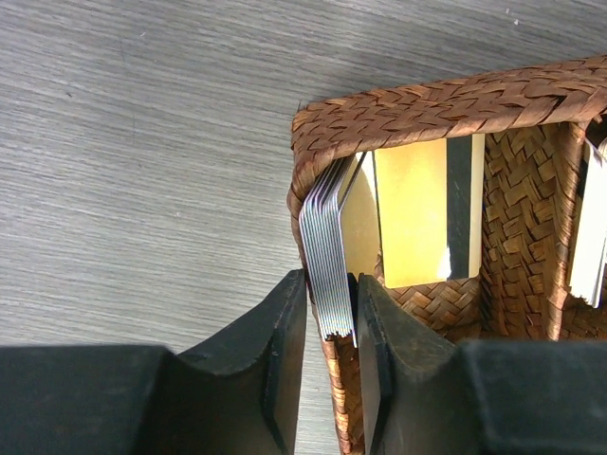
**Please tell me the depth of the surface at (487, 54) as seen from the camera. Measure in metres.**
0.182 m

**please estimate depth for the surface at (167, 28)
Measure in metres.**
0.180 m

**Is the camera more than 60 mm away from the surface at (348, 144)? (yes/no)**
yes

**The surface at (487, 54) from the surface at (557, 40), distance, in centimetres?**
3.3 cm

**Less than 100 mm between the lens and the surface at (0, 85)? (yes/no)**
no

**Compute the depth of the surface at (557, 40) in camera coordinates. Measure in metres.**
0.179 m

